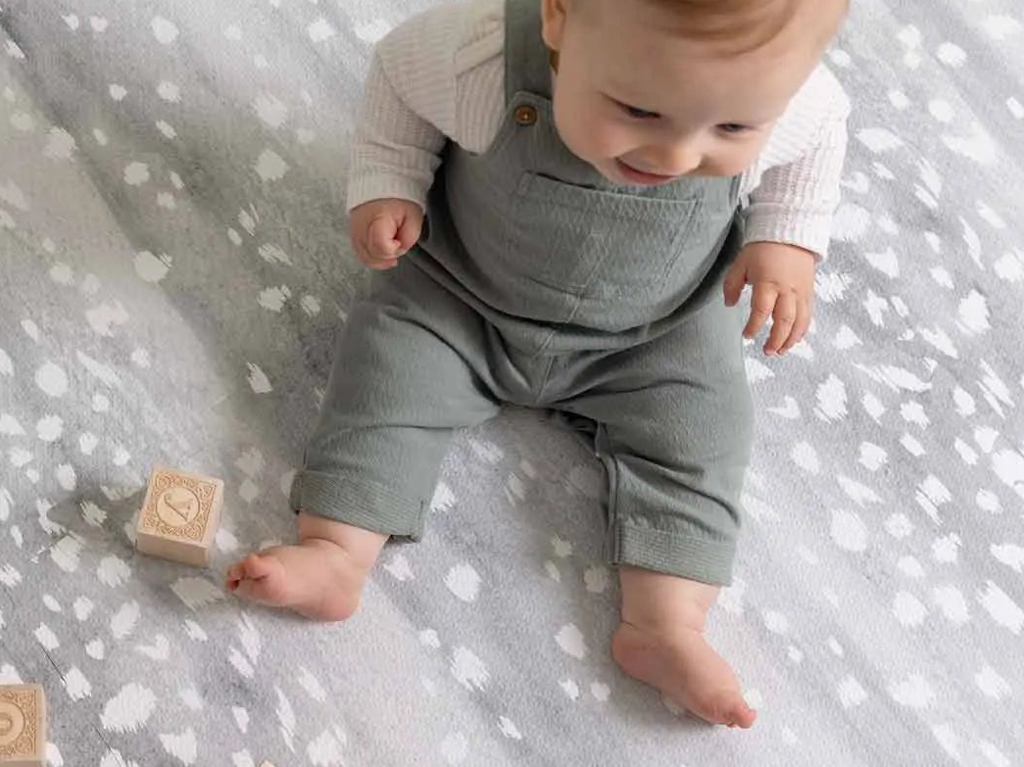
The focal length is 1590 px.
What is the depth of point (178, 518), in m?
0.975
